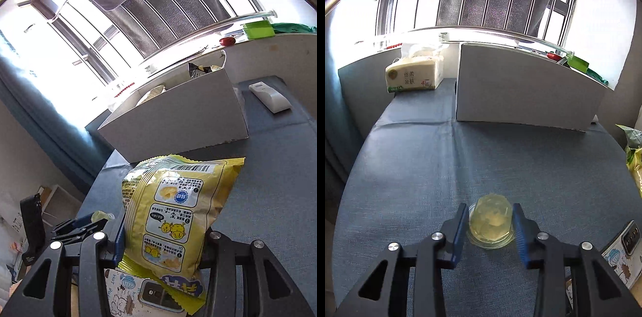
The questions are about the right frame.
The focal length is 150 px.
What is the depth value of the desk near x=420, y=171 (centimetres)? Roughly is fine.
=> Maybe 15 centimetres.
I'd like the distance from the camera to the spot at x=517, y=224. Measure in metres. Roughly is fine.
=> Depth: 0.09 metres.
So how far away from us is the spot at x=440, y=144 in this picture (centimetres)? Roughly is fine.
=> It's roughly 19 centimetres from the lens.
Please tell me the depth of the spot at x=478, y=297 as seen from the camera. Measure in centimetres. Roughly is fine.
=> 8 centimetres or so.
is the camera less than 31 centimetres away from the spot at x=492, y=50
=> yes
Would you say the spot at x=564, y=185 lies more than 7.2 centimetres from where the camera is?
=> yes
